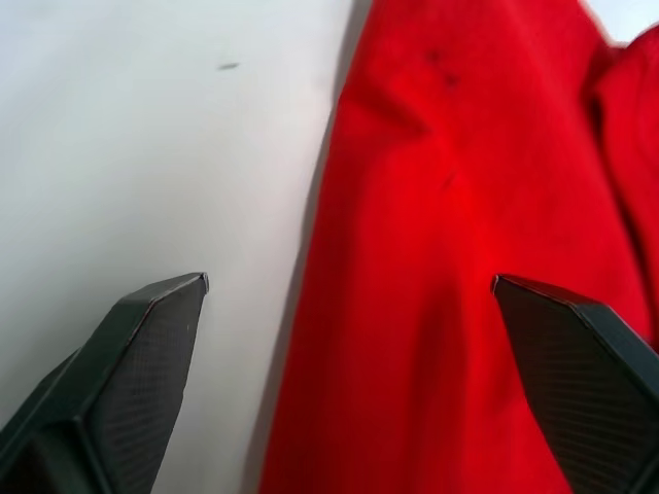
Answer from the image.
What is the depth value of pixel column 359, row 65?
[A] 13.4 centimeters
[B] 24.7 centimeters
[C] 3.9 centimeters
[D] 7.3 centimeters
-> [A] 13.4 centimeters
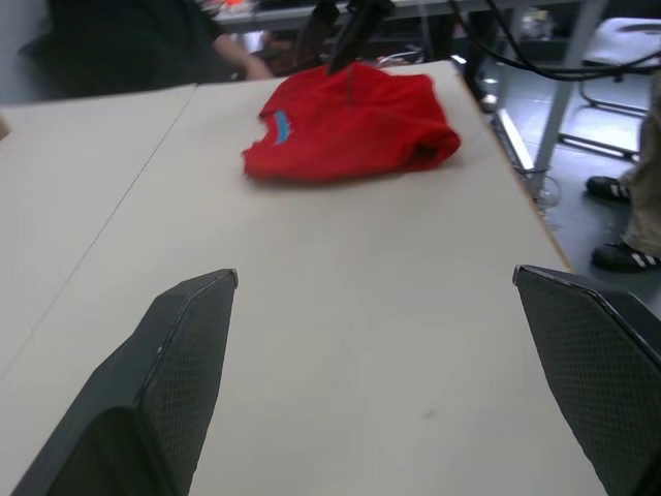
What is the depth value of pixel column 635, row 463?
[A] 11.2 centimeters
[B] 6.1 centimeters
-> [B] 6.1 centimeters
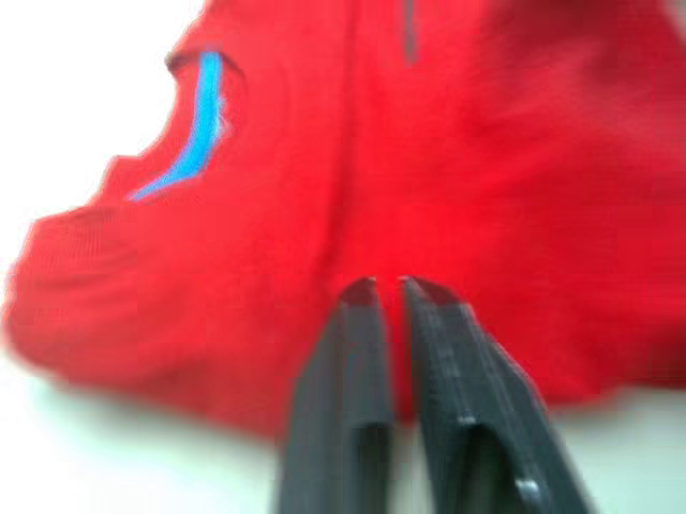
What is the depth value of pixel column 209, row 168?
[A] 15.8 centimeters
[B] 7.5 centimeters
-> [A] 15.8 centimeters
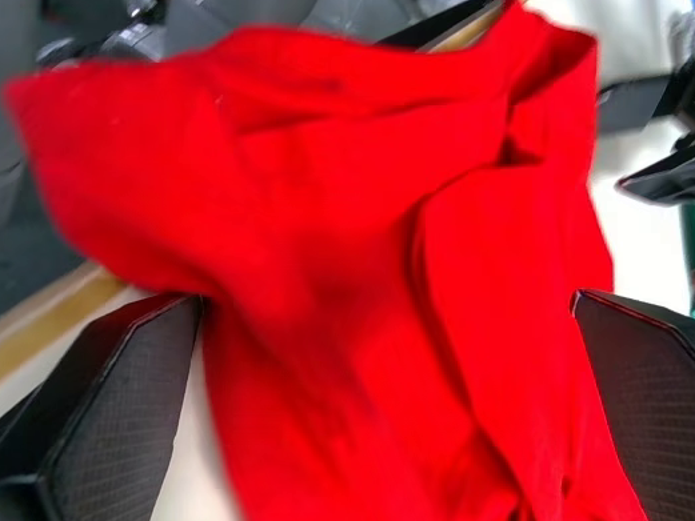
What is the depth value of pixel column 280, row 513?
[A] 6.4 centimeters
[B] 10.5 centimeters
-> [B] 10.5 centimeters
